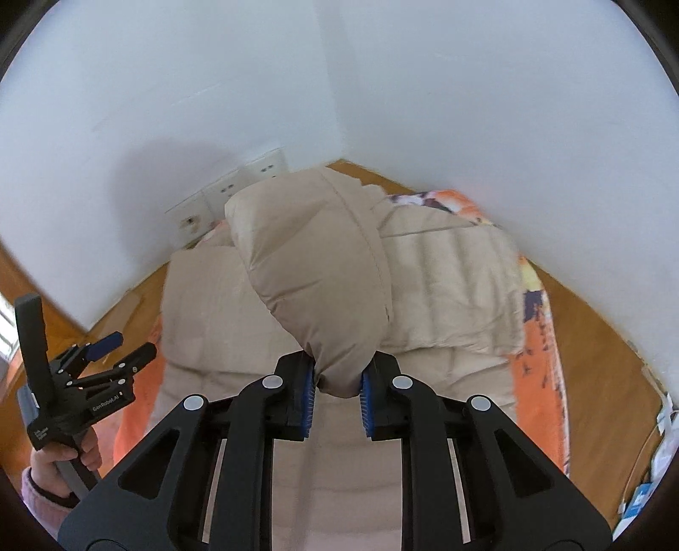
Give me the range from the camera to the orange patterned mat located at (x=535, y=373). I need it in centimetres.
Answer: Depth: 21.8 centimetres.
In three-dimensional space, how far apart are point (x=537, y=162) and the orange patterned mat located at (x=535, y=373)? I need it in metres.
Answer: Straight line: 0.274 metres.
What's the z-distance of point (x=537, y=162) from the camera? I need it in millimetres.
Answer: Close to 252 millimetres.
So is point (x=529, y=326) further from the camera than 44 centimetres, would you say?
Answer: no
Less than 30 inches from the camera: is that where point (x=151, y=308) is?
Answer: yes
